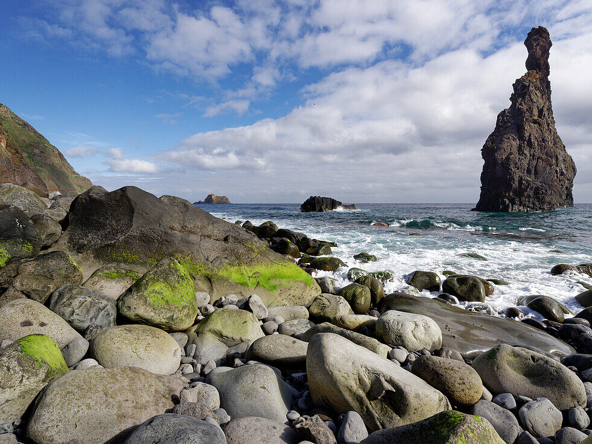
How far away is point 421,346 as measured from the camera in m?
5.07

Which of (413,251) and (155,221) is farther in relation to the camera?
(413,251)

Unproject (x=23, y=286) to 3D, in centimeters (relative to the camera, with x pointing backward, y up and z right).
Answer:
(-455, -95, -401)

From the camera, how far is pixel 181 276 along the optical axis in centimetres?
517

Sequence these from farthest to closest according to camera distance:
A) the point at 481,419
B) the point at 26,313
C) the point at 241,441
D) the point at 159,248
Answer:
the point at 159,248 > the point at 26,313 > the point at 241,441 > the point at 481,419

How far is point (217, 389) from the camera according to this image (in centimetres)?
335

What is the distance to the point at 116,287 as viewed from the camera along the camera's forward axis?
5.53 m

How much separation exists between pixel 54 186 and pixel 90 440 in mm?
74826

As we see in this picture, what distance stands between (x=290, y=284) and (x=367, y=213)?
44.5m

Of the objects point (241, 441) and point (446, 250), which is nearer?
point (241, 441)

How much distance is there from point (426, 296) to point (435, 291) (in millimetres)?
809

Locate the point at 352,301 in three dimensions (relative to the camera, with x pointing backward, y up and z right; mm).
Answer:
(-7743, -2057, 1458)

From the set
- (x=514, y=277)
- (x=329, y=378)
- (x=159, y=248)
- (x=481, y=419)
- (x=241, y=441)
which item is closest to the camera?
(x=481, y=419)

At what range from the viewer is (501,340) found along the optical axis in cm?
607

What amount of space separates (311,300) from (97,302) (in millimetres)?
4640

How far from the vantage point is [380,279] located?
34.2 ft

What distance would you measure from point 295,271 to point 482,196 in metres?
68.2

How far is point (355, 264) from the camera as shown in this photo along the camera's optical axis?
12.5 m

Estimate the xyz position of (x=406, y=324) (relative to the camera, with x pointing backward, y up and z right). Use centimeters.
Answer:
(-515, -177, 190)

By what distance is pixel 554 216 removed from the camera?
139ft

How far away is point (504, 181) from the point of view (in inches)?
2266

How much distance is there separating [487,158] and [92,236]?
233 feet

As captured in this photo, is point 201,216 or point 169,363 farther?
point 201,216
